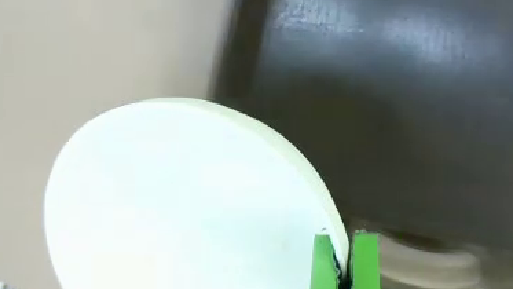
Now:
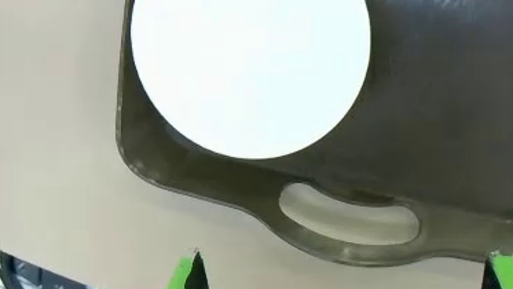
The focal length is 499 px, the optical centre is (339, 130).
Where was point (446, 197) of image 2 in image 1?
[508, 242]
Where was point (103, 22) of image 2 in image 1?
[175, 66]
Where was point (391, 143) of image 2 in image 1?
[462, 192]
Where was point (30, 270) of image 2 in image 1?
out of view
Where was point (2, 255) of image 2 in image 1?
out of view
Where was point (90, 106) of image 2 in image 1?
hidden
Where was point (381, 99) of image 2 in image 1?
[456, 151]
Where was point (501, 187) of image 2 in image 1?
out of view
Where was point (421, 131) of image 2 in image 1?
[490, 180]
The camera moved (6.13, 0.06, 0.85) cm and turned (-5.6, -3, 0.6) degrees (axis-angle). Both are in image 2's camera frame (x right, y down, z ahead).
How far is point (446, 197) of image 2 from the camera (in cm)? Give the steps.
Same point in image 1: (508, 242)
Lens distortion: too large to triangulate
Depth: about 29.7 cm
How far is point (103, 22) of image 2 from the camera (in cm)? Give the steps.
Same point in image 1: (175, 66)
Lens distortion: too large to triangulate
Depth: about 28.0 cm
